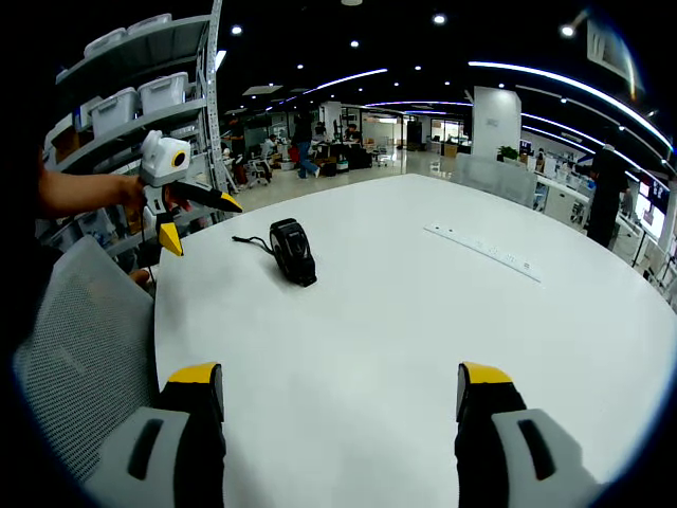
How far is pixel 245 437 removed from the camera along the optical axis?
14.4 centimetres

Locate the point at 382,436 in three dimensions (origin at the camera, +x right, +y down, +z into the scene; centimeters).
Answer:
(3.4, 15.1, 14.9)

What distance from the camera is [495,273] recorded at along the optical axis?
337mm

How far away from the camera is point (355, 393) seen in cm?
19.1

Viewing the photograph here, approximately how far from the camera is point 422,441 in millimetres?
139

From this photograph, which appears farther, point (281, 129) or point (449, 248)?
point (281, 129)

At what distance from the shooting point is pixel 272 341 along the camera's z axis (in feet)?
0.81

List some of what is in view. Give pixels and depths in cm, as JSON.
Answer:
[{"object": "tape measure", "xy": [294, 249], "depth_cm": 32.3}]

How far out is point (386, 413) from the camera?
0.554 feet

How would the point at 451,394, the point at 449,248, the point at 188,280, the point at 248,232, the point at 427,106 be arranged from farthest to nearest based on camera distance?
the point at 427,106, the point at 248,232, the point at 449,248, the point at 188,280, the point at 451,394

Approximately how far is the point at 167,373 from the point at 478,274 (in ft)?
1.62

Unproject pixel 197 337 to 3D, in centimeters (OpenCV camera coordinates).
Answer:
(-20.0, 10.2, 24.7)

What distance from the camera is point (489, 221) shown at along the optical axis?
1.759 feet

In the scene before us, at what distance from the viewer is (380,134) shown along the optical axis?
506.8 centimetres

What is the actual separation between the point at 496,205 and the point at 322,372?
32.40 inches

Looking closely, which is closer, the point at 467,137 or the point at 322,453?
the point at 322,453

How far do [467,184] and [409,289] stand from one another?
870 millimetres

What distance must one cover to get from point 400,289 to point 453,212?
0.41 metres
